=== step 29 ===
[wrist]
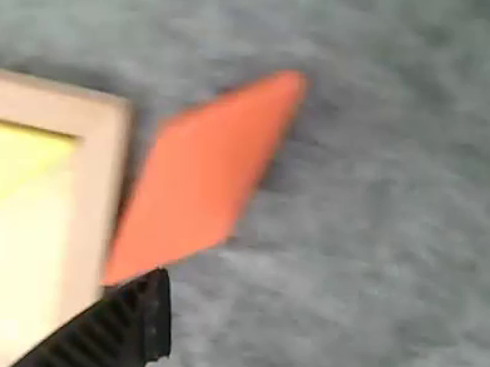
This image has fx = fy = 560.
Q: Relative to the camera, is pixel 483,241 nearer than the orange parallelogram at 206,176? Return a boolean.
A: False
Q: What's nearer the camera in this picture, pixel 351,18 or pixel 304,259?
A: pixel 351,18
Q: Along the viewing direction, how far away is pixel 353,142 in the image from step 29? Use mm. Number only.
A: 149
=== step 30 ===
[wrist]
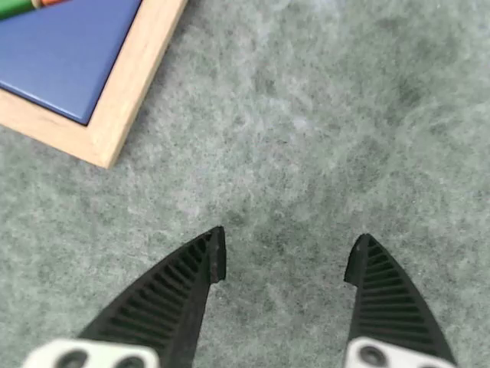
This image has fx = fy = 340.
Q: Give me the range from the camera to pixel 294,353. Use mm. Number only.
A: 140
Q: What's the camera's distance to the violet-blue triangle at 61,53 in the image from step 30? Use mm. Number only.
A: 104
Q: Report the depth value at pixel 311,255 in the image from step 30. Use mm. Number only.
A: 135
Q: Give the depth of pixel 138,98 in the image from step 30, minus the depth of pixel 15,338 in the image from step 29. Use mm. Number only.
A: -55
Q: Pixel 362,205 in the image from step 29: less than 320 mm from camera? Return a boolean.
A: True
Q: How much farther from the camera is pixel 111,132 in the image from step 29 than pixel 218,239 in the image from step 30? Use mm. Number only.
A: 20
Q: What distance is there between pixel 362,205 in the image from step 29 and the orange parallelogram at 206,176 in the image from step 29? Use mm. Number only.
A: 45
